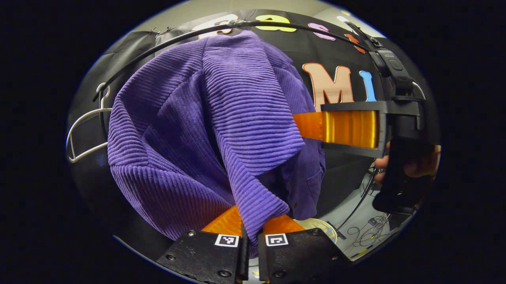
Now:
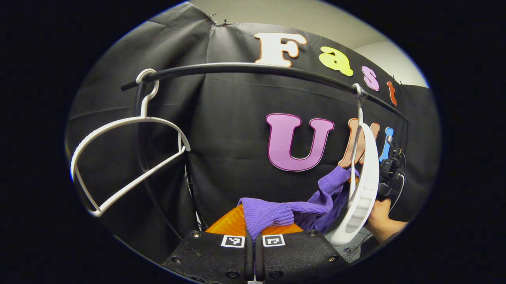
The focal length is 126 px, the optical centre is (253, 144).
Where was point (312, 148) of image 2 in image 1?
hidden
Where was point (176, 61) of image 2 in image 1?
[128, 74]
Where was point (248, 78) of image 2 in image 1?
hidden
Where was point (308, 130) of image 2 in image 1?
hidden
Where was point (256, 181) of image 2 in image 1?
hidden
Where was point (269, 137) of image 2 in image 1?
hidden
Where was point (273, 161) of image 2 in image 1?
hidden
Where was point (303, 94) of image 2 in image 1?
hidden
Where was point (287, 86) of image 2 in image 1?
hidden
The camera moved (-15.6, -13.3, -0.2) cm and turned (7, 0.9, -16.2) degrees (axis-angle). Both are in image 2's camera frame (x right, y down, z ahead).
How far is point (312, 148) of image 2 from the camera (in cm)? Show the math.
Match in image 1: hidden, so can't triangulate
Estimated depth ≈ 53.8 cm
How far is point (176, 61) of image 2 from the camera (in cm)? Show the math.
Match in image 1: (128, 74)
Lens distortion: too large to triangulate
Estimated depth ≈ 30.2 cm
